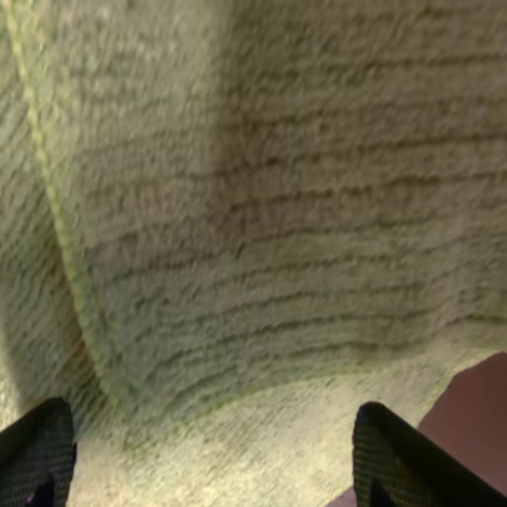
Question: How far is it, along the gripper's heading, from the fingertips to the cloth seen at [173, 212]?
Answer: 0.9 centimetres.

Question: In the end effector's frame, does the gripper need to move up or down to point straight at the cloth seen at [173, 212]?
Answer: Up.

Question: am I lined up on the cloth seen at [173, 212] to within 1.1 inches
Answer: No.

